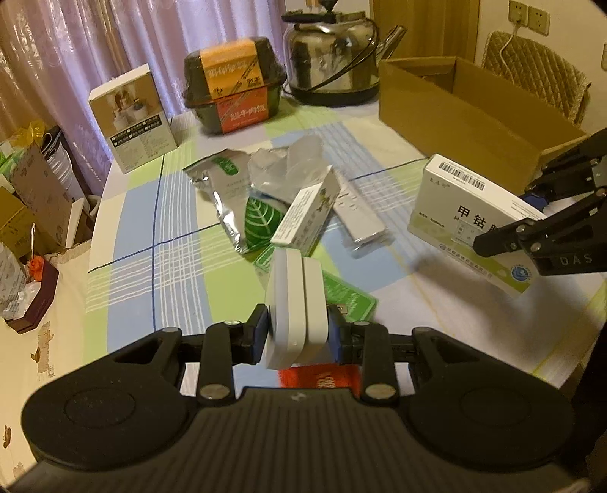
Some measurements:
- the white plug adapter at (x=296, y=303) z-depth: 133 millimetres
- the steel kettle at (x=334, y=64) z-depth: 494 millimetres
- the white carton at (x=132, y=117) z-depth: 434 millimetres
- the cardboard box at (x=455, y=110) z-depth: 309 millimetres
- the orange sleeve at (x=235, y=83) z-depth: 450 millimetres
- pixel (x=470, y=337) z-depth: 235 millimetres
